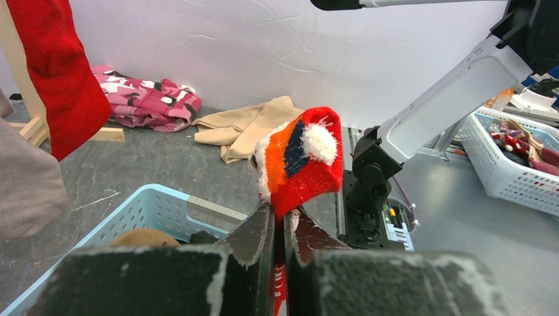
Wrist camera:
How much distance lies between the red sock seen at column 69, row 82 and the spot at pixel column 156, row 222, point to point? Roughly is fine.
22 centimeters

Which object has the greater depth, the spot at pixel column 478, row 234 or the red sock seen at column 69, row 82?
the spot at pixel column 478, row 234

need distance the spot at pixel column 478, row 234 to the spot at pixel column 125, row 189
Roughly is fine.
65 centimeters

Distance from the spot at pixel column 22, row 301 to the spot at pixel column 488, row 145? Roughly is fine.
81 centimeters

I'd like to know which is nearer the camera: the spot at pixel column 87, row 207 or the spot at pixel column 22, row 301.
the spot at pixel column 22, row 301

